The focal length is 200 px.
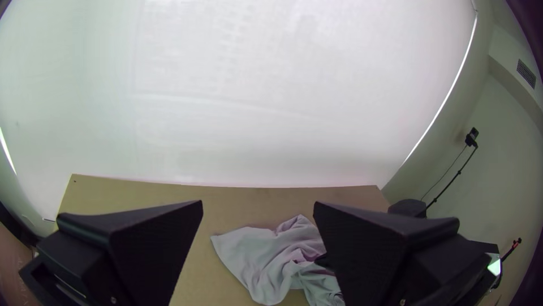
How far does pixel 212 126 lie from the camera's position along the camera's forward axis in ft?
1.481

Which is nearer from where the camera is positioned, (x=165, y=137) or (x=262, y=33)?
(x=262, y=33)

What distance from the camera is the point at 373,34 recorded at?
0.366m

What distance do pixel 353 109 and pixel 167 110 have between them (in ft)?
1.674

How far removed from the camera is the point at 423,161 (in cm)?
98.4

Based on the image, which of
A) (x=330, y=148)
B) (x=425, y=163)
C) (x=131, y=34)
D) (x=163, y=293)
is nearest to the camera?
(x=163, y=293)

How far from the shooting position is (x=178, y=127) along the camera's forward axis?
1.399 ft

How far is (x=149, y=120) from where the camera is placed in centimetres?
39.0

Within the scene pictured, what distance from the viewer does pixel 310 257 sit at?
1.292 feet

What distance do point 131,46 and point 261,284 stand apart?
55.5cm

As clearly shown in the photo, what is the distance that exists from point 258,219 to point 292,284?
200 mm

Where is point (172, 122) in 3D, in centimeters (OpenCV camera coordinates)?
(-19.8, -7.5, 41.3)

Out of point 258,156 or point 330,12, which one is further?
point 258,156

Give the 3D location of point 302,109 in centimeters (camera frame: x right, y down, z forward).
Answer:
(11.4, -12.0, 49.0)

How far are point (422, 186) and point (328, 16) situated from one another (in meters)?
1.896

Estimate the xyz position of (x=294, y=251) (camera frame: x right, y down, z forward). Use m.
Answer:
(0.079, 0.215, 0.394)

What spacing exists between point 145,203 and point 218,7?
0.468 m

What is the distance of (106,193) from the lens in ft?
1.280

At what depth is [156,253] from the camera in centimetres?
5.8

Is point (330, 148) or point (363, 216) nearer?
point (363, 216)

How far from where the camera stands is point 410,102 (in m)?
0.581

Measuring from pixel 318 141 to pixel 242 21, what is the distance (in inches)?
16.08

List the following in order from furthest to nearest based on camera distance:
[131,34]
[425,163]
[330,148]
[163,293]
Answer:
1. [425,163]
2. [330,148]
3. [131,34]
4. [163,293]
